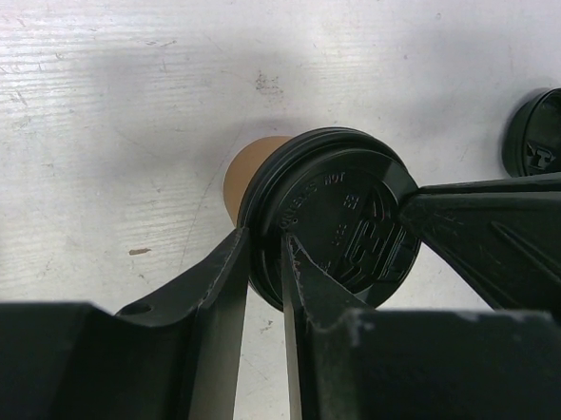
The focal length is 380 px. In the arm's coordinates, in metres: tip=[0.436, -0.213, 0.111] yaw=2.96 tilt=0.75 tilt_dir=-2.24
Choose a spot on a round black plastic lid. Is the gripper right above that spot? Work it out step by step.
Round black plastic lid: at (332, 187)
Spot straight below the gripper: (264, 239)
Error right in the picture ≈ 0.029 m
Error up in the picture ≈ 0.020 m
Picture right, in the arm's axes = (cos(yaw), sin(yaw)) = (cos(2.96), sin(2.96)) = (-0.984, 0.181)
Picture up, in the arm's axes = (-sin(yaw), cos(yaw)) = (-0.181, -0.984)
Move = error right · picture right + error up · picture up = 0.029 · (-0.984, 0.181) + 0.020 · (-0.181, -0.984) = (-0.032, -0.014) m
Target = tip + move = (0.436, -0.213) + (-0.032, -0.014) = (0.404, -0.227) m
Distance to move = √((-0.032)² + (-0.014)²) = 0.035 m
Lined up (within 0.02 m)? 0.035 ≥ 0.02, so no
